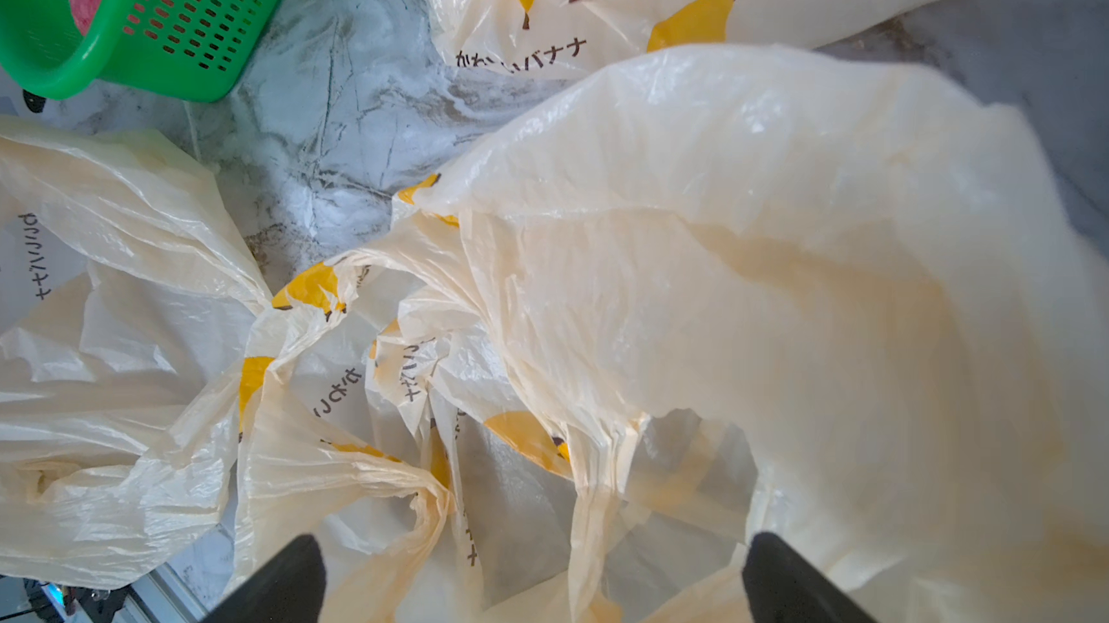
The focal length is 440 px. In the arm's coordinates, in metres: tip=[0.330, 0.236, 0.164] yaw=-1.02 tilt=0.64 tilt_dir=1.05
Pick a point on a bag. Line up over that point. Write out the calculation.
Bag: at (95, 289)
Going straight down, the gripper lands at: (631, 438)
Error right in the picture ~ -0.358 m
Error up in the picture ~ 0.079 m
Picture right, in the arm's axes = (cos(yaw), sin(yaw)) = (cos(-1.02), sin(-1.02)) = (0.523, -0.852)
Picture up, in the arm's axes = (-sin(yaw), cos(yaw)) = (0.852, 0.523)
Move = error right * picture right + error up * picture up = -0.358 * (0.523, -0.852) + 0.079 * (0.852, 0.523) = (-0.120, 0.346) m
Goal = tip + move = (0.330, 0.236) + (-0.120, 0.346) = (0.210, 0.582) m
Length of the move = sqrt((-0.120)**2 + 0.346**2) = 0.366 m
Already lined up (within 0.02 m)? 0.366 >= 0.02, so no
